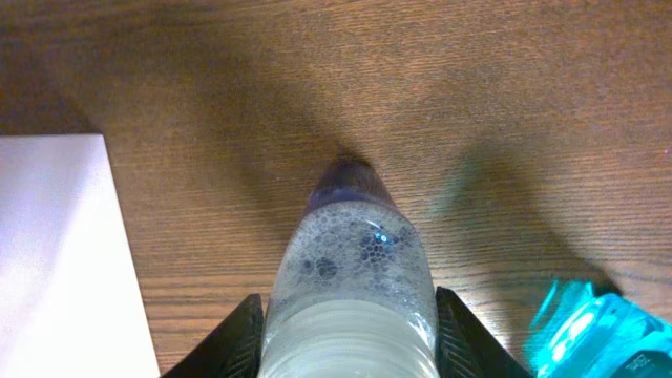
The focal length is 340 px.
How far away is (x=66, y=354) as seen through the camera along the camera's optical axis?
0.144 m

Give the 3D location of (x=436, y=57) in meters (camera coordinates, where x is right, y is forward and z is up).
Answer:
(0.052, 0.172, 0.066)

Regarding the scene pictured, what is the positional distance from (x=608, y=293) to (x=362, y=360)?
194mm

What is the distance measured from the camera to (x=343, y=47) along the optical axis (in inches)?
6.78

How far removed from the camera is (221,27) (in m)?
0.172

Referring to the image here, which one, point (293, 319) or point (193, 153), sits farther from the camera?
point (193, 153)

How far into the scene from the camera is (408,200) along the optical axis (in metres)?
0.185

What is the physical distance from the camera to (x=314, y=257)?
86 mm

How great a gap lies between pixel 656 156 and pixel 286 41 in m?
0.202

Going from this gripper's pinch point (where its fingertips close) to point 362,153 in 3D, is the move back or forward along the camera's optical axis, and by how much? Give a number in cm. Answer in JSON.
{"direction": "forward", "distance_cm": 8.7}

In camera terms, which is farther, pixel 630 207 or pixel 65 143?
pixel 630 207

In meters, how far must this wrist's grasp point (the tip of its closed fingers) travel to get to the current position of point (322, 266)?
0.019

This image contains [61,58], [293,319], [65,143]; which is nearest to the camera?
[293,319]

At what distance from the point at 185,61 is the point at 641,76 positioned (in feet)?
0.760

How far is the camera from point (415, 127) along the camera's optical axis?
17.8 cm

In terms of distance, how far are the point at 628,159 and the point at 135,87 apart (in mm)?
262

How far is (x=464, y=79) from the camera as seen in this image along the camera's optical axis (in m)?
0.173

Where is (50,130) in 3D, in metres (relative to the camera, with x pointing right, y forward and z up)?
(-0.154, 0.185, 0.031)

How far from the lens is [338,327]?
7.3 centimetres

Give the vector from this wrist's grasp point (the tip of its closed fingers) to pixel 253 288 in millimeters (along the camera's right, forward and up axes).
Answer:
(-46, 103, -23)

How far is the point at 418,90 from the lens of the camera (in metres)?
0.175

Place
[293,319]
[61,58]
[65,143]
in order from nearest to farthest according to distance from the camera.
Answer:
[293,319], [65,143], [61,58]

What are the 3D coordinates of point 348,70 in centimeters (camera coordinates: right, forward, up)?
(0.8, 17.4, 6.0)

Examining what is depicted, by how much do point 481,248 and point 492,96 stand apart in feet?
0.269

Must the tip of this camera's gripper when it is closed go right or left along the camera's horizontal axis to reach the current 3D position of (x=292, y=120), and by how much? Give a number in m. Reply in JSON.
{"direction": "left", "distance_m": 0.021}

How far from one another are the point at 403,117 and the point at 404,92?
1.2 centimetres
